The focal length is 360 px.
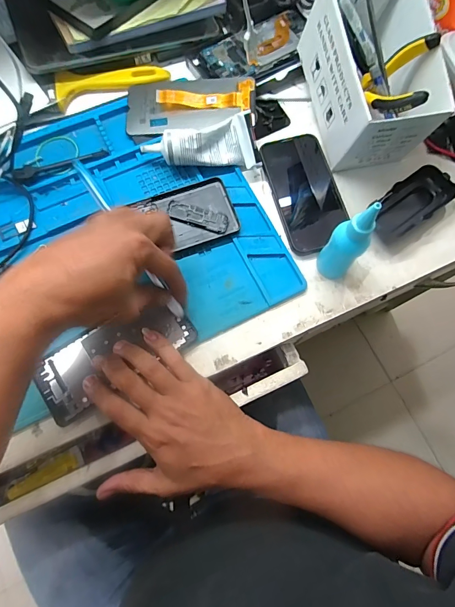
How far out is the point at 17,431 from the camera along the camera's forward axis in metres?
0.348

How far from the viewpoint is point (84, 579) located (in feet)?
1.494

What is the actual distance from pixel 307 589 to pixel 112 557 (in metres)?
0.323

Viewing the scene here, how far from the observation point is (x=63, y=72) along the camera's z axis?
448 millimetres

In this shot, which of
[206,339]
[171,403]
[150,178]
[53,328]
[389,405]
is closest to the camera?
[53,328]

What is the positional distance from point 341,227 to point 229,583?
1.039 feet

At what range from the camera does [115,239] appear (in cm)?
28.3

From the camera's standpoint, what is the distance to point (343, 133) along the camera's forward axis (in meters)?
0.397

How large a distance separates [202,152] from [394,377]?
3.122 ft

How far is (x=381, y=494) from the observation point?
33.6 centimetres

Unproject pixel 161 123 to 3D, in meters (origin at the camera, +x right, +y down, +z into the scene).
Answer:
(-0.081, -0.221, 0.436)

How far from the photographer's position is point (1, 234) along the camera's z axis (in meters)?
0.394

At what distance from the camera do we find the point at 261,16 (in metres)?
0.482

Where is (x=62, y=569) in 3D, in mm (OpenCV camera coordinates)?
(-214, 345, 463)

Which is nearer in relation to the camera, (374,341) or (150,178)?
(150,178)

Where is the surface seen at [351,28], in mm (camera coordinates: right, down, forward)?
(139, -307, 398)

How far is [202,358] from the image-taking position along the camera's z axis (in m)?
0.373

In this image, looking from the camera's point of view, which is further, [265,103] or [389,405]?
[389,405]

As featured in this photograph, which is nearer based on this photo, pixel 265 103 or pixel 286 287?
pixel 286 287

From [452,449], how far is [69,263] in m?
1.355

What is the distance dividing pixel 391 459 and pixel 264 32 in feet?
1.797

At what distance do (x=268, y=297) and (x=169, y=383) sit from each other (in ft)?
0.459

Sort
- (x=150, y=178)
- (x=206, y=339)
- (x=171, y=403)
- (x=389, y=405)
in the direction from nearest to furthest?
1. (x=171, y=403)
2. (x=206, y=339)
3. (x=150, y=178)
4. (x=389, y=405)
